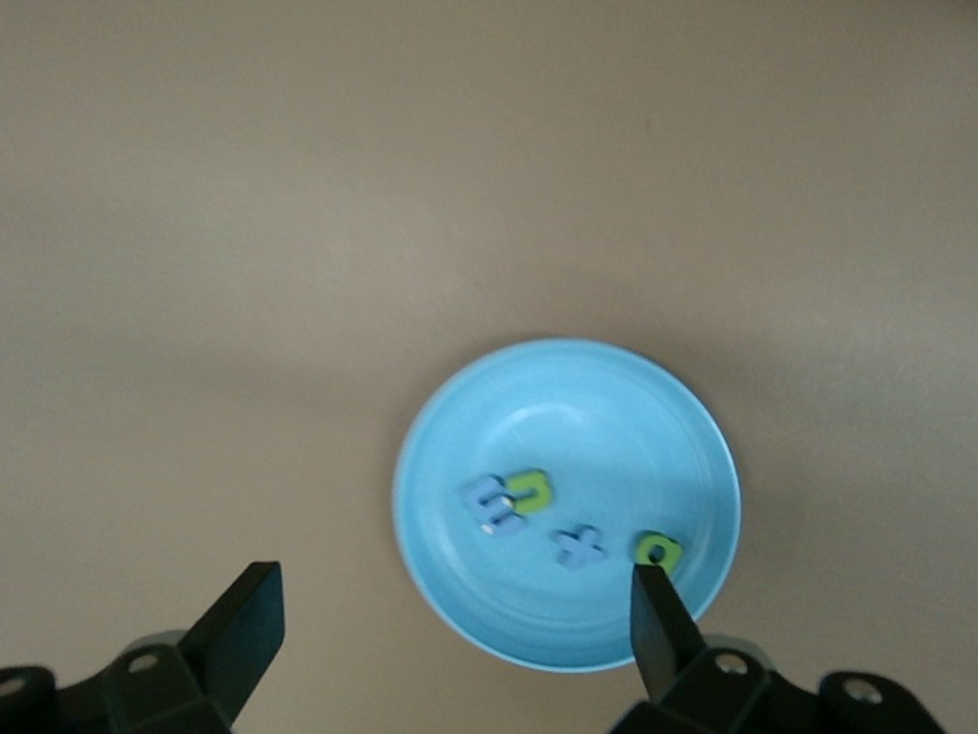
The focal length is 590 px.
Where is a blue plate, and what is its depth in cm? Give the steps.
Position in the image: (633, 454)
Endpoints: (425, 595), (704, 411)
Span in pixels = √((704 - 425)² + (595 - 411)²) = 334 px
True span ≈ 19.7 cm
Distance = focal length · true span / span in pixels = 590 · 19.7 / 334 = 34.8 cm
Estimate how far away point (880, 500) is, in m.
0.351
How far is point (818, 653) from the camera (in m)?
0.365
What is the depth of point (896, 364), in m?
0.342
